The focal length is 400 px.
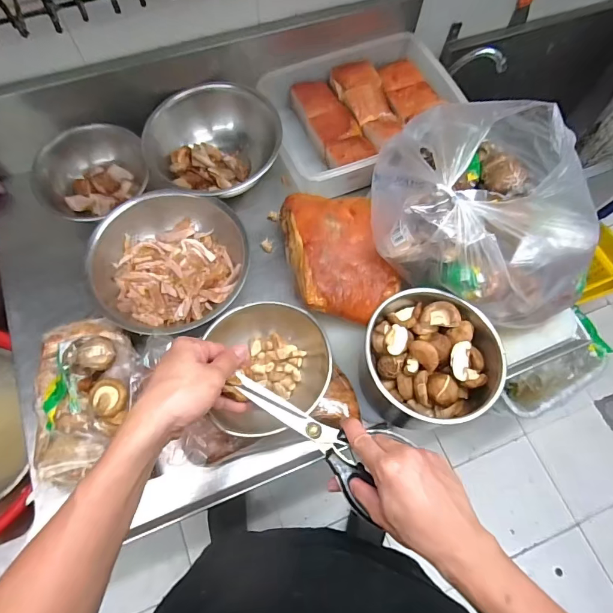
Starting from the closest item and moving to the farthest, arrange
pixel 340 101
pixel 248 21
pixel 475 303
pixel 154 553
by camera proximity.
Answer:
pixel 475 303 < pixel 248 21 < pixel 340 101 < pixel 154 553

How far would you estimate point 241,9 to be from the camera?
2.265 feet

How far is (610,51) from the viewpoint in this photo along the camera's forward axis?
1.171 m

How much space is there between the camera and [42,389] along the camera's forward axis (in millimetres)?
552

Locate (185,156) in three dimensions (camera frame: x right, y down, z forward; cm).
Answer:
(-22.0, -27.3, 73.3)

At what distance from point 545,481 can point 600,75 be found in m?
1.322

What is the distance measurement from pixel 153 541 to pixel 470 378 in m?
1.223

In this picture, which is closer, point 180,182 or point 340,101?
point 180,182

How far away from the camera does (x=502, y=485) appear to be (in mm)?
1372

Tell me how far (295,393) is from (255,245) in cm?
29.5

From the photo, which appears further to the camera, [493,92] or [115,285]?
[493,92]

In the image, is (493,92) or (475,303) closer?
(475,303)

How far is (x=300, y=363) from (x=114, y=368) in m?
0.264

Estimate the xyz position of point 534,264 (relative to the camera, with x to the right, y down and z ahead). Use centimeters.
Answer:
(28.8, -5.3, 50.8)

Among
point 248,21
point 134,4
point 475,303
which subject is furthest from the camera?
point 248,21

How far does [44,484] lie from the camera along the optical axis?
20.42 inches

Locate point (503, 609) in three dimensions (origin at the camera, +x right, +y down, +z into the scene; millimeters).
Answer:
(158, 244, 324)

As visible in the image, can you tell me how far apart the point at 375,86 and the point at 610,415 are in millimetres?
1435

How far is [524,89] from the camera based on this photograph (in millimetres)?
1126

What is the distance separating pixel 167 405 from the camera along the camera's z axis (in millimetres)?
360

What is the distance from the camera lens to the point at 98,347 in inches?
21.58

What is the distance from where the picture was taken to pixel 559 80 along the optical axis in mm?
1279

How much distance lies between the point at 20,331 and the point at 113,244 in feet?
0.669
